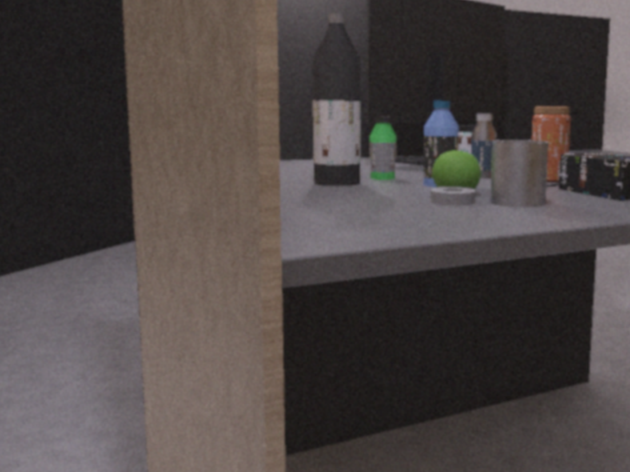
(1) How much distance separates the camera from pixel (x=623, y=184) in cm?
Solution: 101.0 cm
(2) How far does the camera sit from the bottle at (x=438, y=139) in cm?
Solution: 118.0 cm
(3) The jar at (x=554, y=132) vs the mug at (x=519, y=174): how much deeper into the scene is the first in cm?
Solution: 28.0 cm
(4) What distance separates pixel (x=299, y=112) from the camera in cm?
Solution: 173.5 cm
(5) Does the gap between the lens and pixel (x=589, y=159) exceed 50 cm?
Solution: yes
